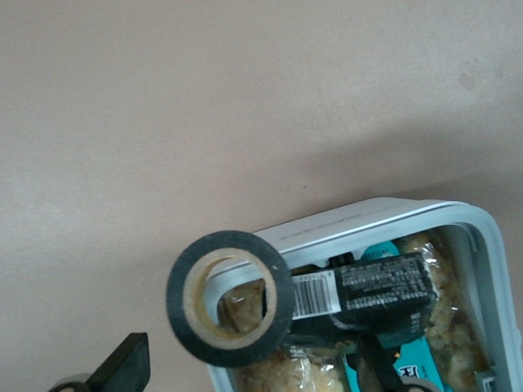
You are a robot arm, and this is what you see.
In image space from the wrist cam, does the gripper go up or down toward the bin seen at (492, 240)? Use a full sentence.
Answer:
For the jaws to point directly at the bin seen at (492, 240), the camera frame direction is up.
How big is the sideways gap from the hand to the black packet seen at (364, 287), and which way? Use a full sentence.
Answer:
The lateral move that lines the hand up with the black packet seen at (364, 287) is 0.050 meters to the right.
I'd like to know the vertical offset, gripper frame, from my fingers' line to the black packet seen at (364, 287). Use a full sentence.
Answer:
To line the gripper up with the black packet seen at (364, 287) in its own frame, it must move 0.034 meters up.
